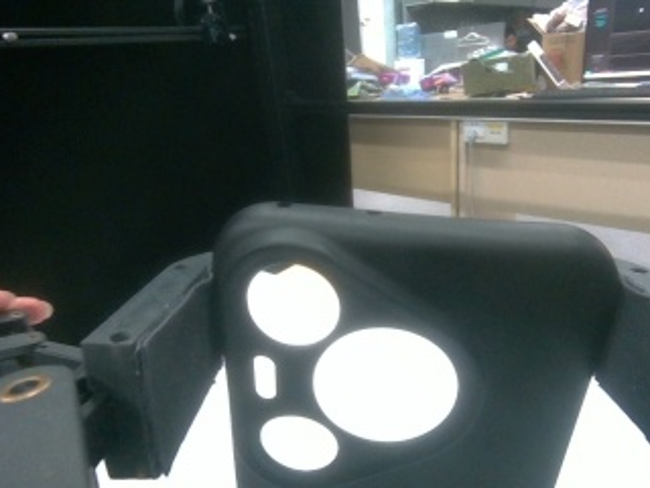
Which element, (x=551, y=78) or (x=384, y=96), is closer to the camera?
(x=551, y=78)

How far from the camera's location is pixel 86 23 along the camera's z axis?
3.788 feet

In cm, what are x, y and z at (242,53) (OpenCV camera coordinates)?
(-26.8, -62.7, 148.1)

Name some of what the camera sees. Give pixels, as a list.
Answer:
- case [409,346]

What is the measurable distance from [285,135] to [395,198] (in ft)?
2.197

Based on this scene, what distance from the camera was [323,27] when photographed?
1354 millimetres

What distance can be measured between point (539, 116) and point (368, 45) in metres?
4.780

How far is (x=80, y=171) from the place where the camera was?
1.099 metres

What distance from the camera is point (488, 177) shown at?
5.421 feet

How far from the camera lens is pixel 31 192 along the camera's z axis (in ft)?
3.323

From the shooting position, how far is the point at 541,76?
158.8cm

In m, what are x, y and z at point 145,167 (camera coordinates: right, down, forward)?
(-0.488, -0.209, 1.250)

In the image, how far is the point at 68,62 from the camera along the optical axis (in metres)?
1.079

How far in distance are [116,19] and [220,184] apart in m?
0.526

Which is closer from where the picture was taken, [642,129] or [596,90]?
[642,129]

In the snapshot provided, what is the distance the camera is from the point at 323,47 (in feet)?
4.526

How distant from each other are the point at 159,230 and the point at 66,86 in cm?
41.8

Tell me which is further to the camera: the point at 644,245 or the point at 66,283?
the point at 644,245
